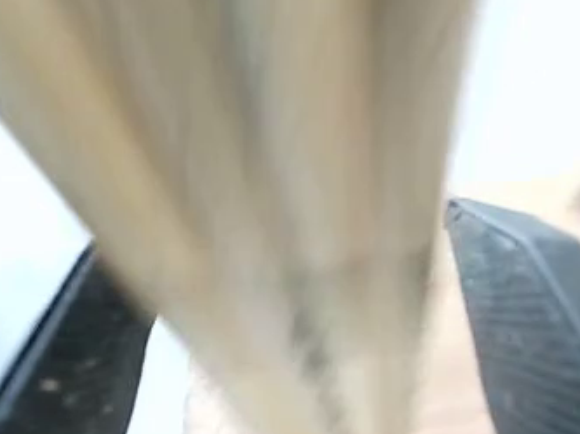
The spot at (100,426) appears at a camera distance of 7cm.
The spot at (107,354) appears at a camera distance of 7cm.
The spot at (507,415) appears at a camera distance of 7cm.
